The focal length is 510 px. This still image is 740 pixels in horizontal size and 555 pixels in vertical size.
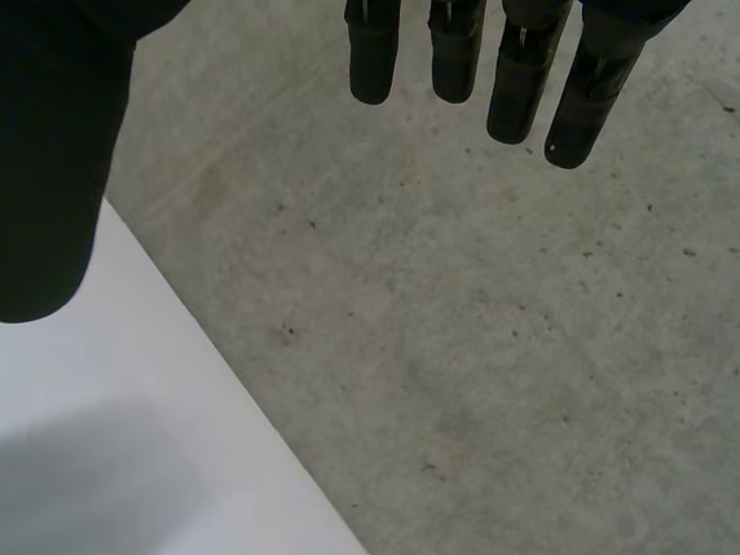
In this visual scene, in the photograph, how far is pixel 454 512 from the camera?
0.523m

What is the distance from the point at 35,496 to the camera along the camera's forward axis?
26.4 cm

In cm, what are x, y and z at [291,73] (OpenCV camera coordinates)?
(-8.6, -22.5, 55.8)

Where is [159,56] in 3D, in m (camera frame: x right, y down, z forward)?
(-0.241, -0.254, 0.576)

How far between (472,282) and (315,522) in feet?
0.925

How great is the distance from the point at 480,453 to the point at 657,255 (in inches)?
10.44

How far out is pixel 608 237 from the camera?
516 mm

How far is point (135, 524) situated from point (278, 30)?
19.64 inches

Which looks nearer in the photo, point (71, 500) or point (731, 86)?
point (71, 500)

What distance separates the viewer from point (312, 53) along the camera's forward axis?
0.556 m

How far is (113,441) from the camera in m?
0.337

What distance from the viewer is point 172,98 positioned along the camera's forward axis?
0.572 m

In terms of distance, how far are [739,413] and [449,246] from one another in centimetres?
32.0

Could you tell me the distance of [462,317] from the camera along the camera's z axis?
52.9 cm

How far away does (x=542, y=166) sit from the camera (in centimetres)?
52.6

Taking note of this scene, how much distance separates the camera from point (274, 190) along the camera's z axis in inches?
21.89

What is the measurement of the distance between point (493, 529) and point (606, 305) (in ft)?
0.832

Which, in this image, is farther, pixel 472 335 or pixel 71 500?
pixel 472 335

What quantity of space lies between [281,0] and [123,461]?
49.2cm

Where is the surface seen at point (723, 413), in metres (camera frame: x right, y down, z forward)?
(0.342, 0.131, 0.498)
